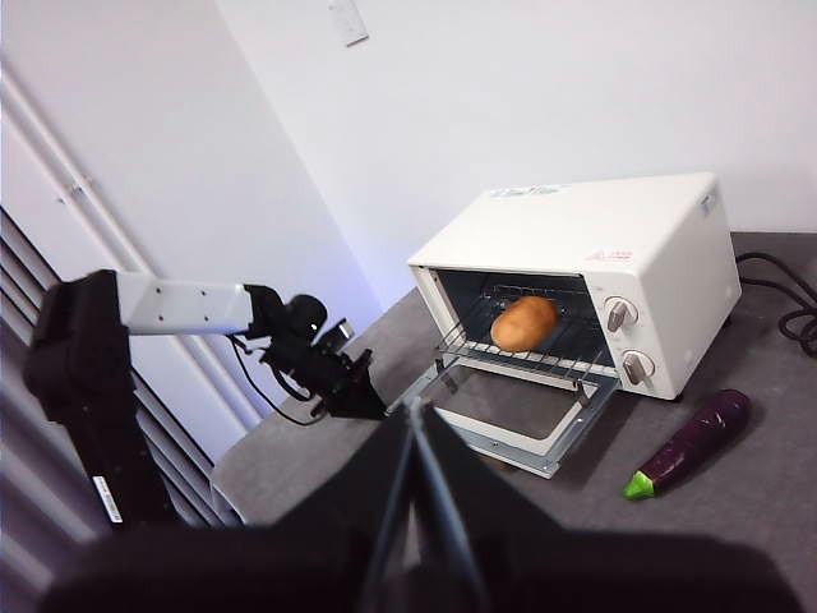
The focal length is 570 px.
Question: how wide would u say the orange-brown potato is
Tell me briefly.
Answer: The span of the orange-brown potato from edge to edge is 5.7cm.

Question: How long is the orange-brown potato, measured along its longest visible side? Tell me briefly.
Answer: From one end to the other, the orange-brown potato is roughly 8.5cm.

